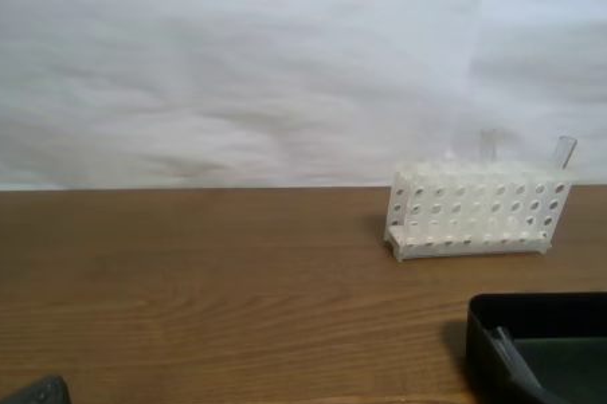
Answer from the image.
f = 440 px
The perforated white block near (x=469, y=208) is approximately 9.6 cm in width.
End to end, the perforated white block near (x=469, y=208) spans about 18.1 cm.
The distance between the camera and the perforated white block near (x=469, y=208) comes out to 44.9 cm.
